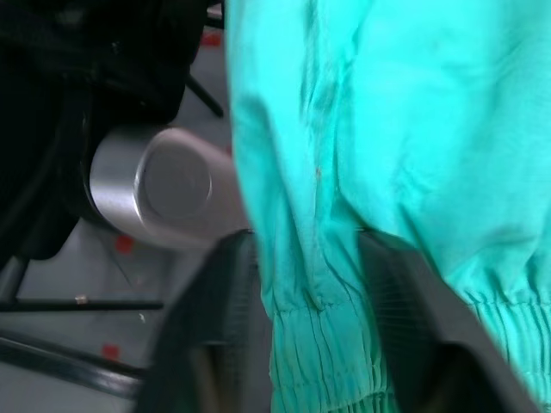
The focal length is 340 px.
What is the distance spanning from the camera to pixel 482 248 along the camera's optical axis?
0.093 metres

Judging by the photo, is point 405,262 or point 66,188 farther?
point 66,188

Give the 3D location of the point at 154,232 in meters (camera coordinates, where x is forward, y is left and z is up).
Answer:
(0.255, 0.088, -0.019)

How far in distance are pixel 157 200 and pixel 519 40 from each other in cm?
21.8

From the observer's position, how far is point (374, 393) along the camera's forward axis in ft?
0.271

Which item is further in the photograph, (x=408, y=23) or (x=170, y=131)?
(x=170, y=131)

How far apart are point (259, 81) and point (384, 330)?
2.68 inches

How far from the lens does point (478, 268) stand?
94 millimetres

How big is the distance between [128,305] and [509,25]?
902mm

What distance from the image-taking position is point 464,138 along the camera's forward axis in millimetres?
97

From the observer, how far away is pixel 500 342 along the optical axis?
8.7 centimetres

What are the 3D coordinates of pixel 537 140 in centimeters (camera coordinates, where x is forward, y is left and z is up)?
(8.9, -7.0, 1.8)

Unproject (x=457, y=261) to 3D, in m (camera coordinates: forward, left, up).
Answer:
(0.094, -0.051, -0.015)

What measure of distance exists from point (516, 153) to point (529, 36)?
1.44 inches

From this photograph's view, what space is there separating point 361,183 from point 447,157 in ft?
0.087

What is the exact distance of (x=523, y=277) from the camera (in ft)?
0.298

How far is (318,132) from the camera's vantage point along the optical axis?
96mm

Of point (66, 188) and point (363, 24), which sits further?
point (66, 188)

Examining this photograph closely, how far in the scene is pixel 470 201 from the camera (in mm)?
93

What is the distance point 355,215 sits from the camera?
9.7 cm

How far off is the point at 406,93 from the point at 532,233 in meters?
0.051
